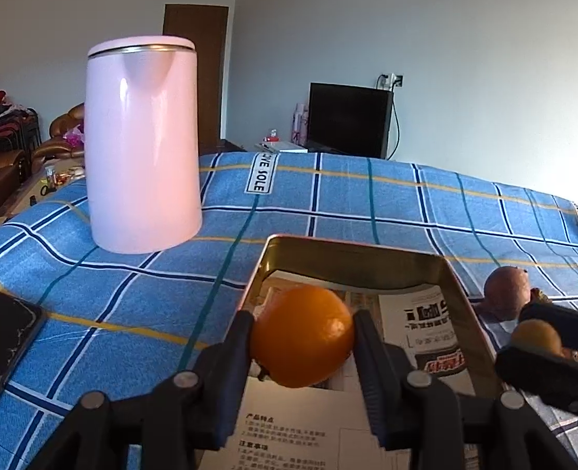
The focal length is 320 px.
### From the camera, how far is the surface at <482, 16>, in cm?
Depth: 103.0 centimetres.

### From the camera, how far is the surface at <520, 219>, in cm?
Depth: 42.4 centimetres.

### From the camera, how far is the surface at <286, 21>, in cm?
Depth: 250.9 centimetres.

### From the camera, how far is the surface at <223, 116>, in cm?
Depth: 426.8 centimetres.

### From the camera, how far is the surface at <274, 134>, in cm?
Depth: 247.6 centimetres.

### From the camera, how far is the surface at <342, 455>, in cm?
Depth: 13.5 centimetres.

